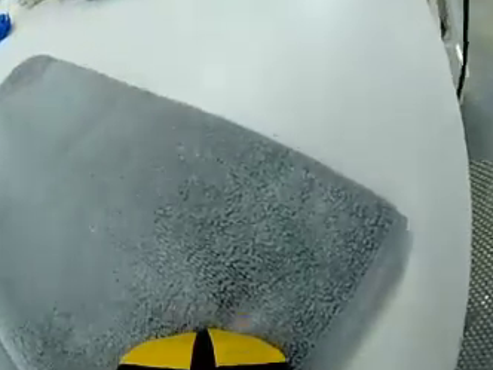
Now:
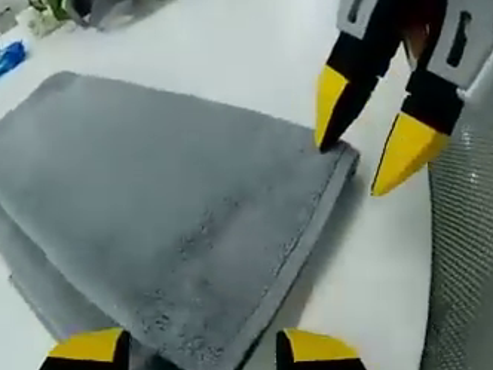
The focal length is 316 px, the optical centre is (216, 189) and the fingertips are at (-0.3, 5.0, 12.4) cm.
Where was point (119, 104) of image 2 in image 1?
[93, 105]
